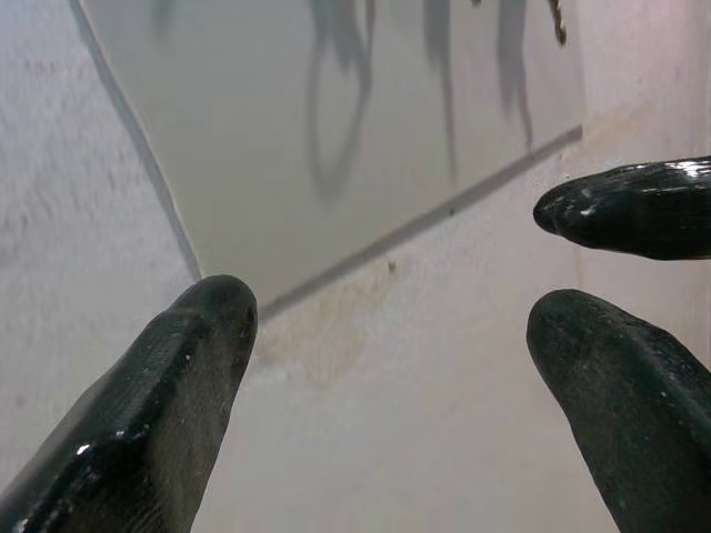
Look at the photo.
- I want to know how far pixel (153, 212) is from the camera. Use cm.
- About 15.5 centimetres.
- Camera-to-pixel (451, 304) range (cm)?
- About 25.9 centimetres.
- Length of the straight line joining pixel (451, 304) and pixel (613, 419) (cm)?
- About 18.6 centimetres.
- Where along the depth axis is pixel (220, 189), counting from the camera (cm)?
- About 16.7 centimetres.
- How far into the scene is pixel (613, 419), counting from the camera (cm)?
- About 7.3 centimetres.
